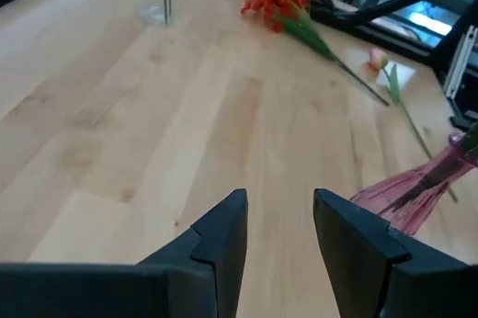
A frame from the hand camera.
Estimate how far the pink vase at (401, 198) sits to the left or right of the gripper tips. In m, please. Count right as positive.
0.123
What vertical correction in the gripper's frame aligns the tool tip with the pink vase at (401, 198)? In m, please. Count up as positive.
-0.073
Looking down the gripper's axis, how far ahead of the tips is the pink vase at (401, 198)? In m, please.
0.142
